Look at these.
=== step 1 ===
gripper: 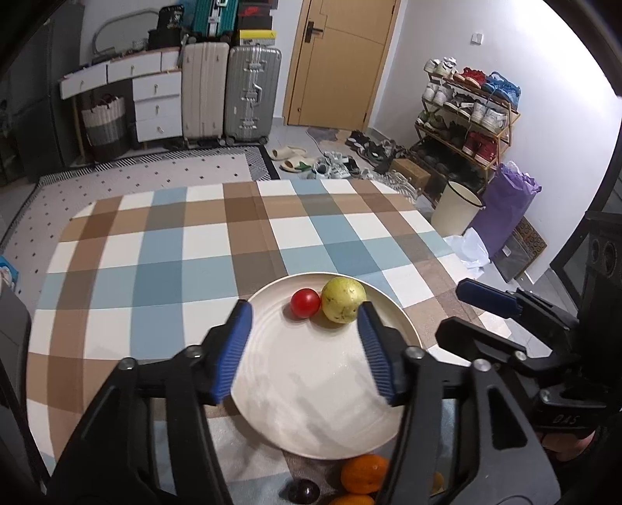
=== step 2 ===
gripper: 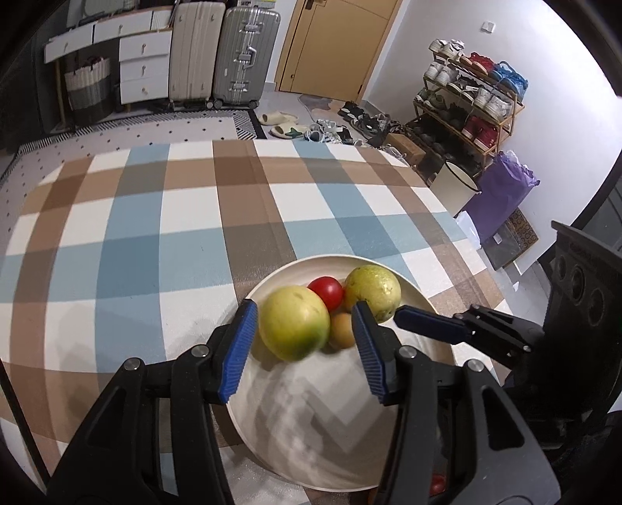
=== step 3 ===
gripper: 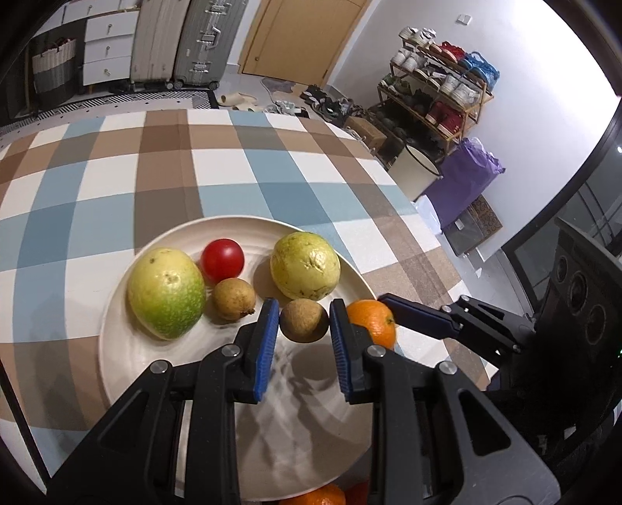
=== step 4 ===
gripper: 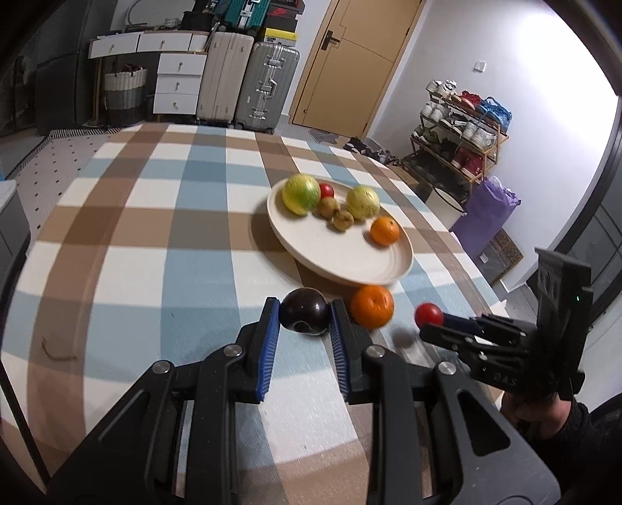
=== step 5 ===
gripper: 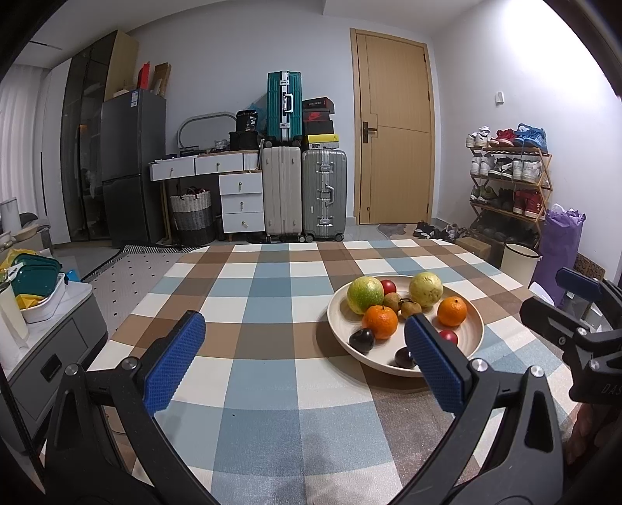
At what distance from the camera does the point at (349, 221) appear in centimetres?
The point at (349, 221) has a depth from the camera of 242.2 cm.
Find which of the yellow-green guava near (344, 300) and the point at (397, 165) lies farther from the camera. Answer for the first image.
Between the yellow-green guava near (344, 300) and the point at (397, 165), the object deeper in the scene is the point at (397, 165).
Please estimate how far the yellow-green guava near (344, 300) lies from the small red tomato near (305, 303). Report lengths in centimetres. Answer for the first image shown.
The actual distance between the yellow-green guava near (344, 300) and the small red tomato near (305, 303) is close to 3.9 cm.
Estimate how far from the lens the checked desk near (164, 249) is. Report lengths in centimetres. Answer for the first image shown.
The distance between the lens and the checked desk near (164, 249) is 28.2 cm.
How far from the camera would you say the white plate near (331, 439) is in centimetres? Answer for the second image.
The camera depth at the white plate near (331, 439) is 13.0 cm.
